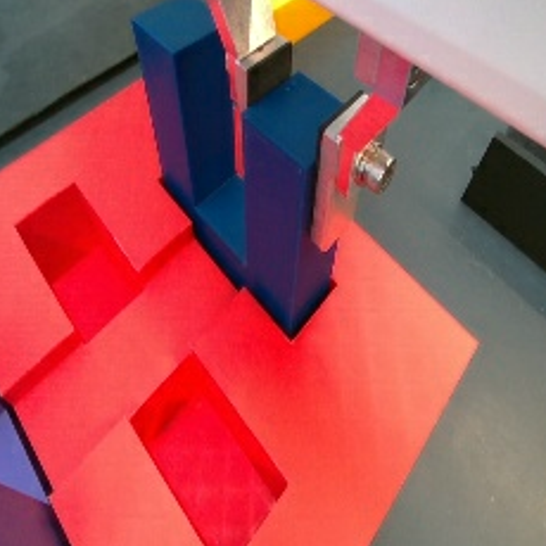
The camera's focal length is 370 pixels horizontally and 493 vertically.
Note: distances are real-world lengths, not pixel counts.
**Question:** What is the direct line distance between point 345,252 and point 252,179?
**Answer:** ~7.0 cm

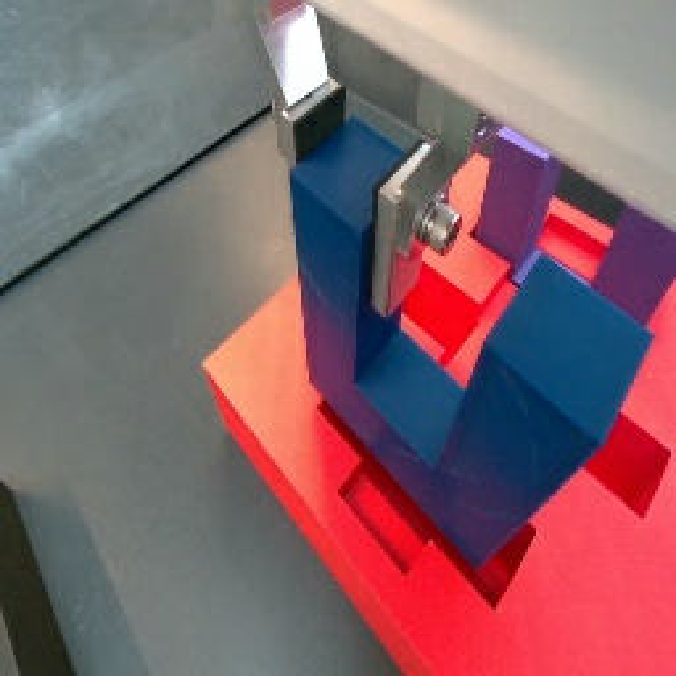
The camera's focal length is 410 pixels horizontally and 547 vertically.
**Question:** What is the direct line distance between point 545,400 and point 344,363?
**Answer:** ~9.0 cm

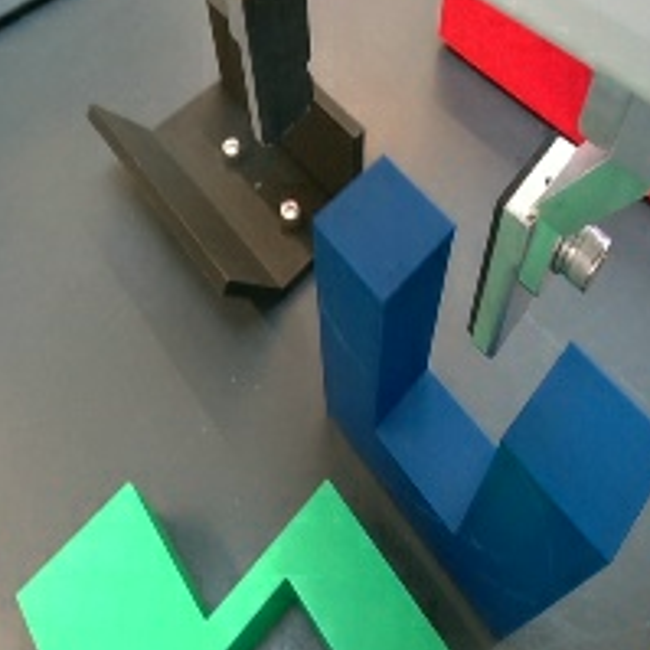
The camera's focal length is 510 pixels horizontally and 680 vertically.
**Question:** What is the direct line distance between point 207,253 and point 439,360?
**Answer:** ~11.3 cm

